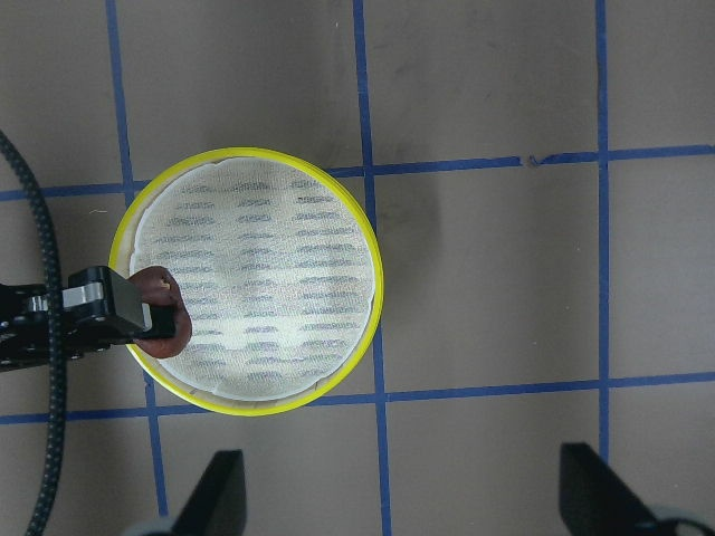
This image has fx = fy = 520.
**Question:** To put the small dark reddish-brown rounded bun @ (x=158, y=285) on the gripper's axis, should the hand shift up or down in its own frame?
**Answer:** up

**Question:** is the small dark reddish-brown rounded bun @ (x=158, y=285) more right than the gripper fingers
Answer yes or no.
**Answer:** no

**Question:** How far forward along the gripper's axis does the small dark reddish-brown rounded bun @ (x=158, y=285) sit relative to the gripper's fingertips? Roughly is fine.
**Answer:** 20 centimeters

